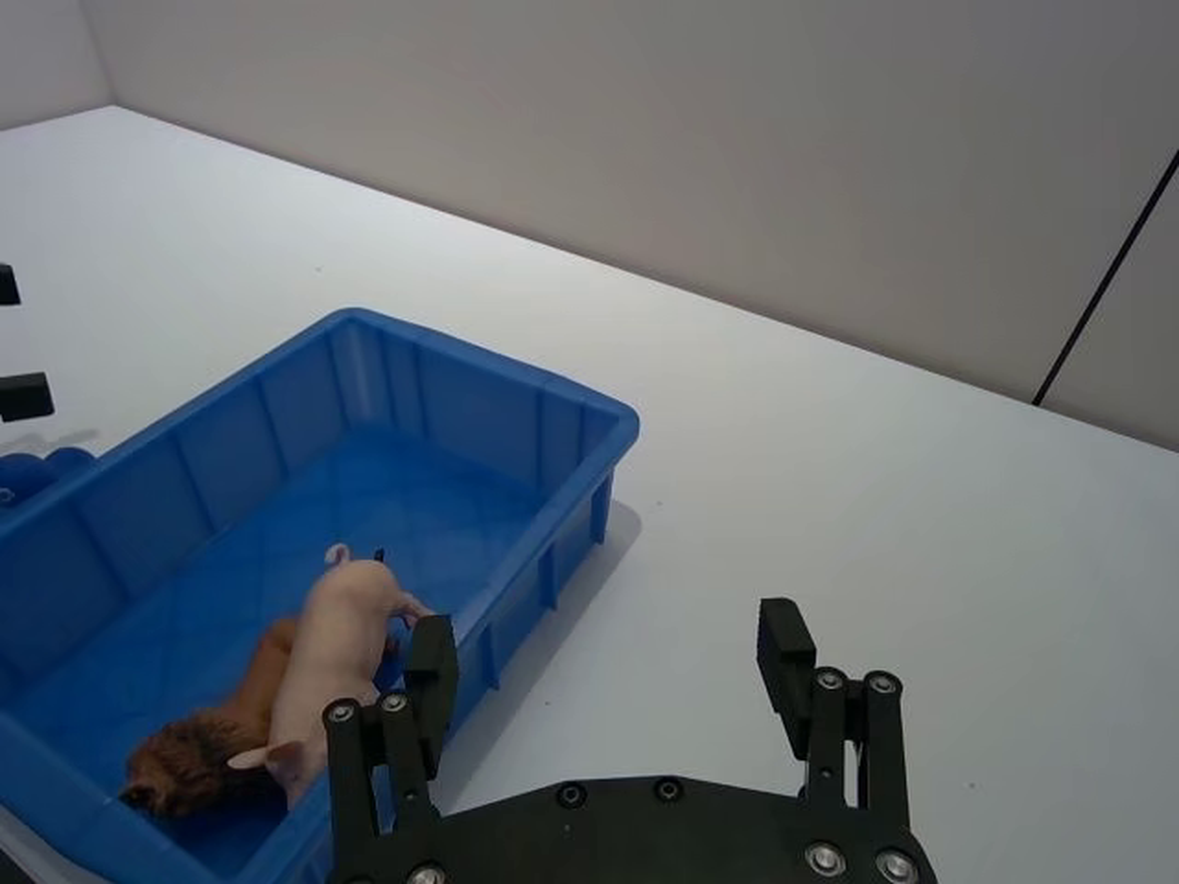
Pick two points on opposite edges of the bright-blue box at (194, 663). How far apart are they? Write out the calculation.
Real size ~ 24.8 cm
Opposite edges: (41, 835), (477, 348)
Size in pixels = sqrt((477 - 41)**2 + (835 - 348)**2) = 654 px
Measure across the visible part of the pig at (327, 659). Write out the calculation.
Real size ~ 7.9 cm
Opposite edges: (259, 766), (387, 569)
Size in pixels = sqrt((387 - 259)**2 + (766 - 569)**2) = 235 px
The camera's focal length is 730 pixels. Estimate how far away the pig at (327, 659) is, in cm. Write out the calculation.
Depth = focal length * real size / size in pixels = 730 * 7.9 / 235 = 24.5 cm
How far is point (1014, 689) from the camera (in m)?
0.317
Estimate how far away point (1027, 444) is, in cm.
44.7
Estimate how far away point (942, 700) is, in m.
0.312
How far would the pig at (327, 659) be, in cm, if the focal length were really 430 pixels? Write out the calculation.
Depth = focal length * real size / size in pixels = 430 * 7.9 / 235 = 14.5 cm
